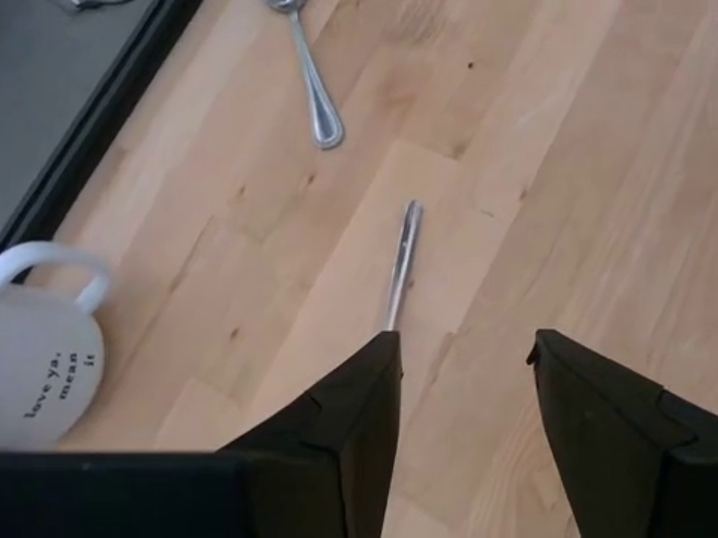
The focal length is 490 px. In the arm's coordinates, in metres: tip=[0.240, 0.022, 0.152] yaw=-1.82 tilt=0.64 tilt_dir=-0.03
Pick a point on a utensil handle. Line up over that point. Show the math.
Utensil handle: at (415, 209)
Going straight down, the gripper lands at: (489, 389)
Offset right in the picture ≈ -0.041 m
Offset up in the picture ≈ 0.108 m
Picture right, in the arm's axes = (cos(yaw), sin(yaw)) = (cos(-1.82), sin(-1.82)) = (-0.247, -0.969)
Picture up, in the arm's axes = (-sin(yaw), cos(yaw)) = (0.969, -0.247)
Move = offset right · picture right + offset up · picture up = -0.041 · (-0.247, -0.969) + 0.108 · (0.969, -0.247) = (0.115, 0.013) m
Target = tip + move = (0.240, 0.022) + (0.115, 0.013) = (0.355, 0.035) m
Length of the move = √(0.115² + 0.013²) = 0.116 m
Lined up before the move (within 0.02 m)? 0.116 ≥ 0.02, so no
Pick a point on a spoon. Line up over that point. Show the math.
Spoon: at (325, 120)
Going straight down, the gripper lands at: (489, 389)
Offset right in the picture ≈ -0.103 m
Offset up in the picture ≈ 0.178 m
Picture right, in the arm's axes = (cos(yaw), sin(yaw)) = (cos(-1.82), sin(-1.82)) = (-0.247, -0.969)
Picture up, in the arm's axes = (-sin(yaw), cos(yaw)) = (0.969, -0.247)
Move = offset right · picture right + offset up · picture up = -0.103 · (-0.247, -0.969) + 0.178 · (0.969, -0.247) = (0.198, 0.056) m
Target = tip + move = (0.240, 0.022) + (0.198, 0.056) = (0.438, 0.078) m
Length of the move = √(0.198² + 0.056²) = 0.206 m
Lined up before the move (within 0.02 m)? 0.206 ≥ 0.02, so no
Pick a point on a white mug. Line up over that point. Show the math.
White mug: at (20, 334)
Going straight down, the gripper lands at: (489, 389)
Offset right in the picture ≈ -0.249 m
Offset up in the picture ≈ 0.027 m
Picture right, in the arm's axes = (cos(yaw), sin(yaw)) = (cos(-1.82), sin(-1.82)) = (-0.247, -0.969)
Picture up, in the arm's axes = (-sin(yaw), cos(yaw)) = (0.969, -0.247)
Move = offset right · picture right + offset up · picture up = -0.249 · (-0.247, -0.969) + 0.027 · (0.969, -0.247) = (0.088, 0.235) m
Target = tip + move = (0.240, 0.022) + (0.088, 0.235) = (0.328, 0.257) m
Length of the move = √(0.088² + 0.235²) = 0.251 m
Lined up before the move (within 0.02 m)? 0.251 ≥ 0.02, so no
